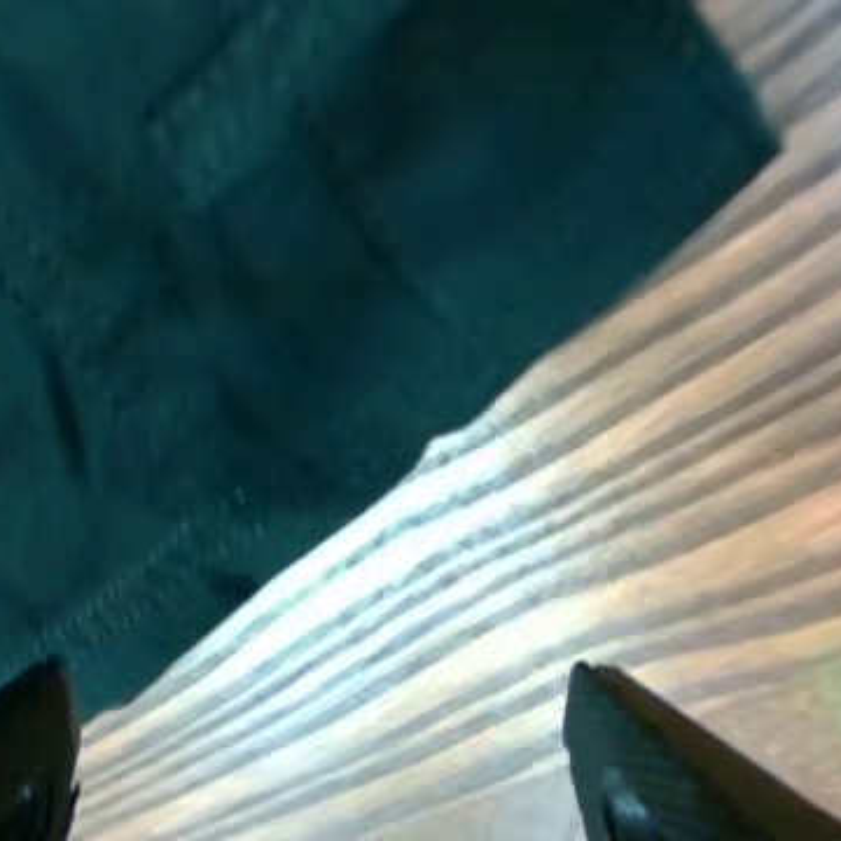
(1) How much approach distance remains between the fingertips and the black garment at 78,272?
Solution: Approximately 4.1 centimeters.
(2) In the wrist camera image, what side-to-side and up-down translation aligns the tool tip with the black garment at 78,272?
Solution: Left 4.0 centimeters and up 4.4 centimeters.
